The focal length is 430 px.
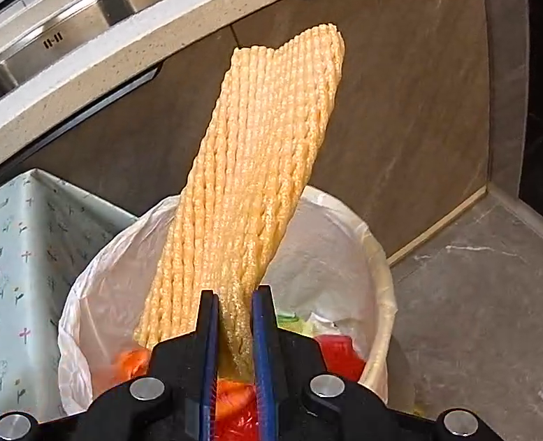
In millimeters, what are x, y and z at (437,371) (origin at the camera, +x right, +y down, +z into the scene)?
(366, 331, 862)

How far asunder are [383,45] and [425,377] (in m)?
0.677

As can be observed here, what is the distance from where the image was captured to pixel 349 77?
653 millimetres

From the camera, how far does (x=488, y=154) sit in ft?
3.201

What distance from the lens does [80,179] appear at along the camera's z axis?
0.544 metres

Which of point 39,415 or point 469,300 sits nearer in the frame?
point 39,415

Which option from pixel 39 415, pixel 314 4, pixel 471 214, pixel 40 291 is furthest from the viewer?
pixel 471 214

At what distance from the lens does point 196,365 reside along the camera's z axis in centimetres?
8.9

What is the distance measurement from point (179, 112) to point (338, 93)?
0.847 feet

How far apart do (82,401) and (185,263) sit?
7.32 inches

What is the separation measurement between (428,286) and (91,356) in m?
0.863

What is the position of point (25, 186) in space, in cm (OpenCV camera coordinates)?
(-28.9, -3.8, 45.2)

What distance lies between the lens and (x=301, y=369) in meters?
0.090

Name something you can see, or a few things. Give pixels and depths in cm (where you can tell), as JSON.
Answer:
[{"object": "bin", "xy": [362, 244], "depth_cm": 28.0}, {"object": "long yellow foam net sleeve", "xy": [261, 175]}]

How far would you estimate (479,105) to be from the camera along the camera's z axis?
0.850m

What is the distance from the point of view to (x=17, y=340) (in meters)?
0.287

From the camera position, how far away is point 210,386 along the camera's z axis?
83mm

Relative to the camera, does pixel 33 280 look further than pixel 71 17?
No
